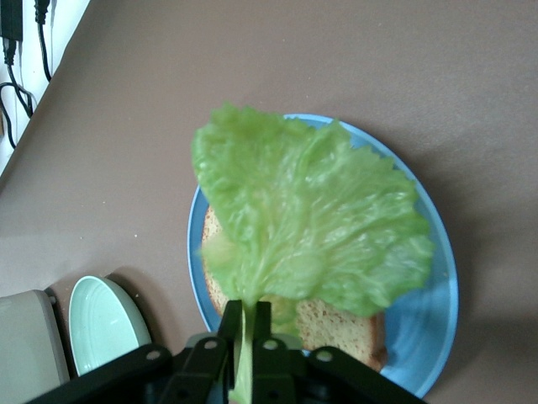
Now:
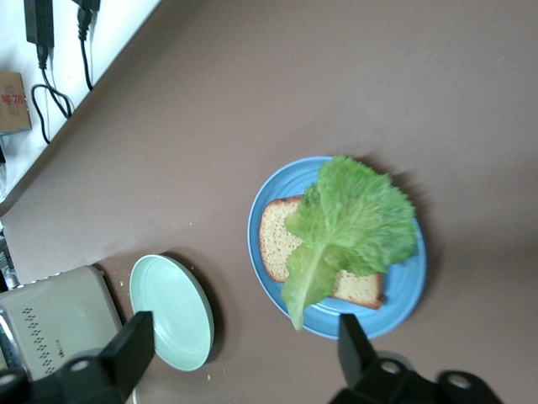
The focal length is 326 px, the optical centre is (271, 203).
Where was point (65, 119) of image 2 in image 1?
[28, 119]
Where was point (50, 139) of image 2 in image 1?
[16, 143]
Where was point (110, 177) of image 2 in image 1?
[63, 182]
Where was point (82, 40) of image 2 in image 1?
[41, 24]
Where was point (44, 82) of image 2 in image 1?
[11, 80]
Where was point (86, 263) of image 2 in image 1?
[40, 287]
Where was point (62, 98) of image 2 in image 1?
[26, 95]
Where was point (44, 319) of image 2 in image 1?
out of view
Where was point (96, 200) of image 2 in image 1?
[51, 211]
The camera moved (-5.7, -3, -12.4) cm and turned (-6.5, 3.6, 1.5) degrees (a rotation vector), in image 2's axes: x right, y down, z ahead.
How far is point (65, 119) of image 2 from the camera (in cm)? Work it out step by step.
Match in image 1: (28, 119)
Lens distortion: small
Without the rotation = (28, 119) rotated by (6.5, -3.6, -1.5) degrees = (-18, 80)
Disparity in x = -18 - 65 = -83 px
Pixels from centre = -18 - 271 = -289 px
Depth = (focal length * move right - pixels from centre * move ahead) / disparity = (326 * (-5.7) - (-289) * (-12.4)) / (-83) = (-1858.2 - 3583.6) / (-83) = -5441.8 / (-83) = 65.6 cm
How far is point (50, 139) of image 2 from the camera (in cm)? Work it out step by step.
Match in image 1: (16, 143)
Lens distortion: small
Without the rotation = (16, 143) rotated by (6.5, -3.6, -1.5) degrees = (-29, 107)
Disparity in x = -29 - 50 = -79 px
Pixels from centre = -29 - 271 = -300 px
Depth = (focal length * move right - pixels from centre * move ahead) / disparity = (326 * (-5.7) - (-300) * (-12.4)) / (-79) = (-1858.2 - 3720) / (-79) = -5578.2 / (-79) = 70.6 cm
